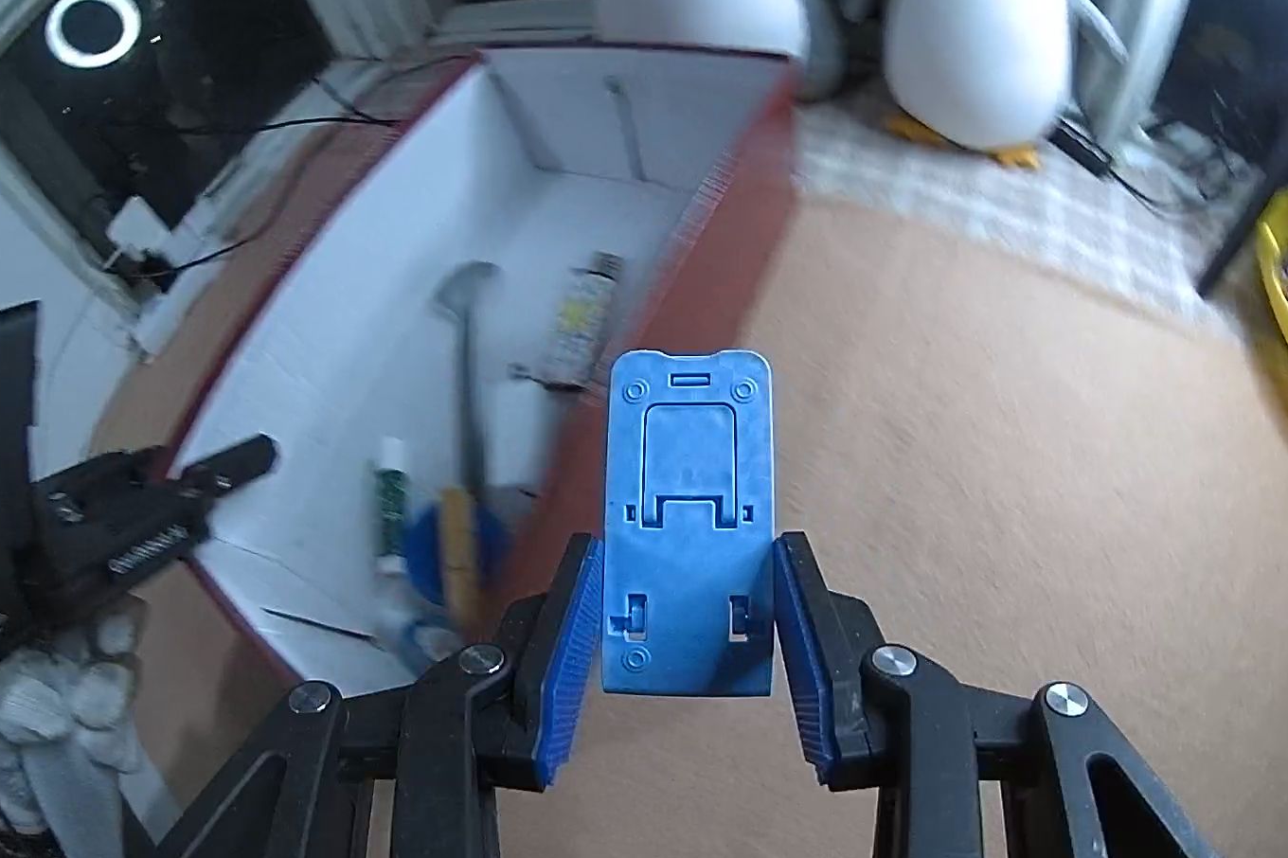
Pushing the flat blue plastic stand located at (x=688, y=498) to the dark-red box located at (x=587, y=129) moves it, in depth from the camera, farther
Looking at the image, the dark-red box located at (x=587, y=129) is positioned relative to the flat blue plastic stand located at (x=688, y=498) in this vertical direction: up.
